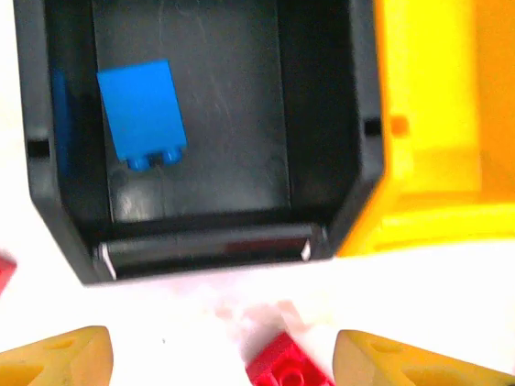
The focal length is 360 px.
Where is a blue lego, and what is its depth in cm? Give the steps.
Position in the image: (139, 97)
Opposite edges: (132, 66), (153, 155)
Apparent span = sqrt((153 - 132)**2 + (155 - 66)**2) = 91 px
Physical span ~ 4.0 cm
Depth = focal length * physical span / apparent span = 360 * 4.0 / 91 = 15.8 cm
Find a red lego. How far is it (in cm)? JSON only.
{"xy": [284, 374], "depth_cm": 18.7}
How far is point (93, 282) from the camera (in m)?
0.159
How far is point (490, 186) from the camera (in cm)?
21.2
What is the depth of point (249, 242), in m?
0.159
